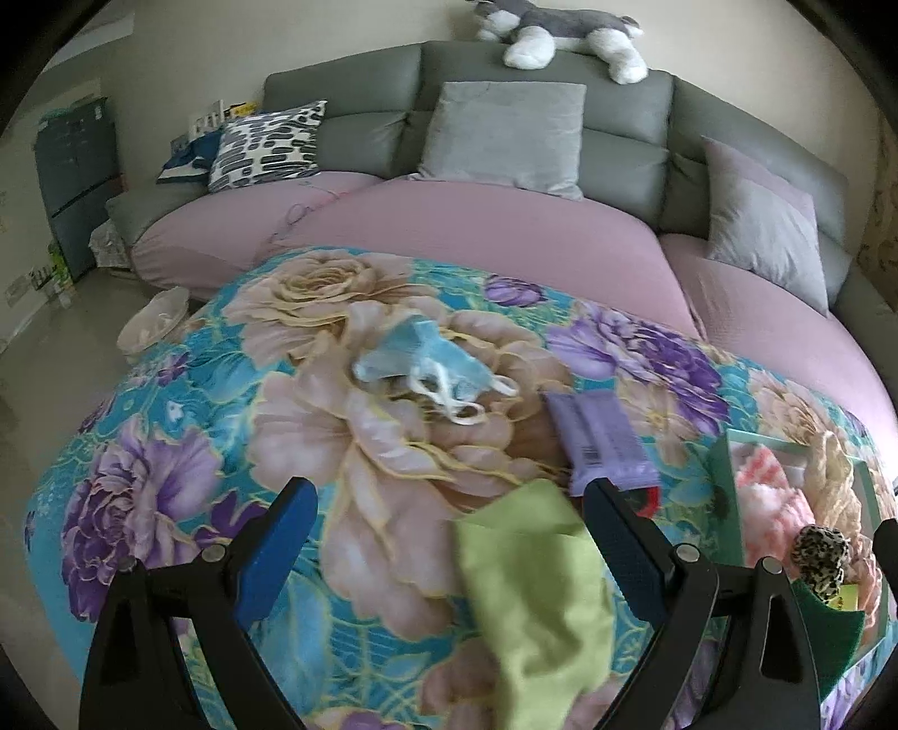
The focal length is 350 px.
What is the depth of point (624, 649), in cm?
13.7
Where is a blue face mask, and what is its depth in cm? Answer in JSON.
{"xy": [426, 359], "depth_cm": 22.0}
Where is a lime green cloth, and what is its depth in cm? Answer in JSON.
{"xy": [532, 589], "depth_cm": 16.0}
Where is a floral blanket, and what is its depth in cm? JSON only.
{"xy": [348, 448], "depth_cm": 22.6}
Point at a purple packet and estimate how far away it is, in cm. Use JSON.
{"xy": [601, 444], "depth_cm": 20.5}
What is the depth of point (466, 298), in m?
0.354
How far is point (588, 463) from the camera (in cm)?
19.4
